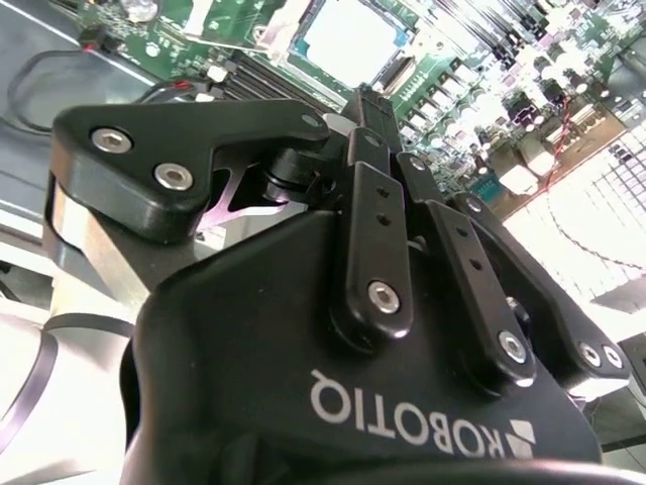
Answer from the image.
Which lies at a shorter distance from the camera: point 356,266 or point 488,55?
Point 356,266
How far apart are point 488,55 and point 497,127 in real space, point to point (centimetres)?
5.1 centimeters
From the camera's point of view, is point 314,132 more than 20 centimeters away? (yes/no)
No
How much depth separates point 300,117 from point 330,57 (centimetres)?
12.1 centimeters
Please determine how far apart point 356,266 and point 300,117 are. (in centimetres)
6.4 centimeters
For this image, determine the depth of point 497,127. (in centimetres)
27.8 centimeters
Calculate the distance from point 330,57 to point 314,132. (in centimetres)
14.7 centimeters
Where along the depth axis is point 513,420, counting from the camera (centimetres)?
7.8 centimeters
